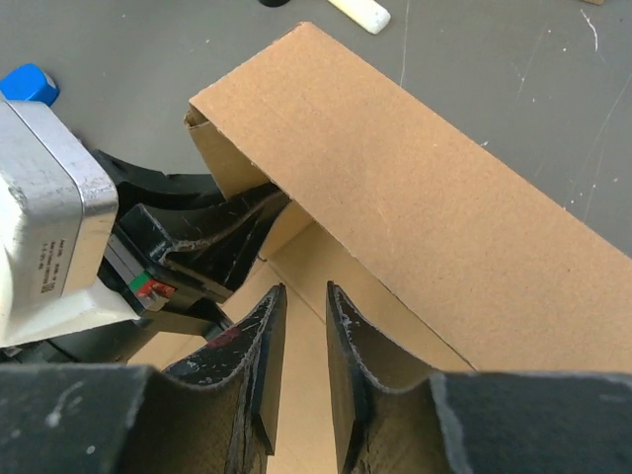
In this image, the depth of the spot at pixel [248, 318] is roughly 10.7 cm.
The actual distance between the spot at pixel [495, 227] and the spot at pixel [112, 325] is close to 15.1 cm.
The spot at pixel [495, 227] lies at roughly 12.7 cm from the camera.
